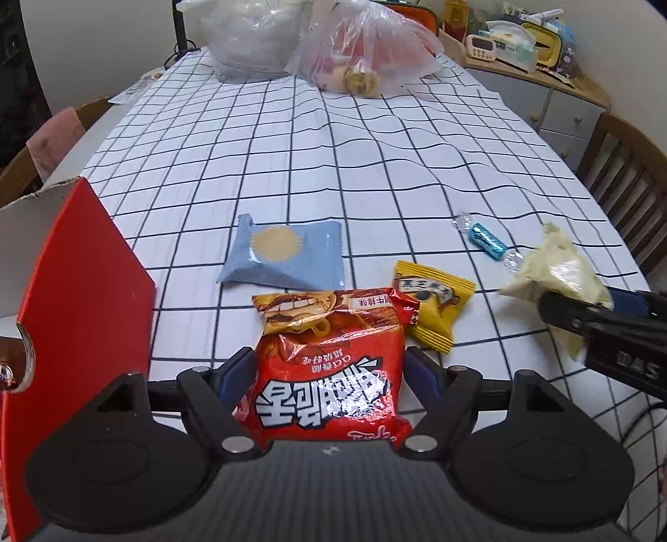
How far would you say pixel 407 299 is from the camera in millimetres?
155

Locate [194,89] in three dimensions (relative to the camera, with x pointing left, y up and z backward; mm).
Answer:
(259, 362, -478)

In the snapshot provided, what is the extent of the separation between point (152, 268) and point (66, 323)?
0.127 m

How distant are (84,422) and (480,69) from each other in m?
0.806

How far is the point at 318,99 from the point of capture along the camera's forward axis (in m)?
0.379

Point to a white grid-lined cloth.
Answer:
(333, 137)

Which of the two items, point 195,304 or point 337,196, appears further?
point 337,196

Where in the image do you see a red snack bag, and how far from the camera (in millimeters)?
(329,375), 128 millimeters

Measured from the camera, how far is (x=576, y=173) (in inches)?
29.78

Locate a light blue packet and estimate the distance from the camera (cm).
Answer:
(283, 258), 20.9 cm

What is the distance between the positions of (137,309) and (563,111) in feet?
3.340

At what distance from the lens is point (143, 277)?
192 millimetres

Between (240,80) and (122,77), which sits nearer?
(240,80)

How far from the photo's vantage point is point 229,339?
19.2cm

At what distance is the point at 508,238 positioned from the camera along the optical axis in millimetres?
238

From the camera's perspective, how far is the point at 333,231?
0.785 feet

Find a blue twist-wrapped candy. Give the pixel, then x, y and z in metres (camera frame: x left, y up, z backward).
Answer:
(485, 239), at (-0.125, 0.030, -0.227)

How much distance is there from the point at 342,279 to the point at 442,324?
77 mm

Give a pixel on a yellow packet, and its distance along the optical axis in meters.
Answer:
(434, 308), 0.174 meters

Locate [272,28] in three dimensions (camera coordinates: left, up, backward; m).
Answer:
(0.097, 0.418, -0.395)

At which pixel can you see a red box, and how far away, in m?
(83,292), 0.120 m

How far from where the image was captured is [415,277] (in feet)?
0.639

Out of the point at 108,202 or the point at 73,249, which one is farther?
the point at 108,202
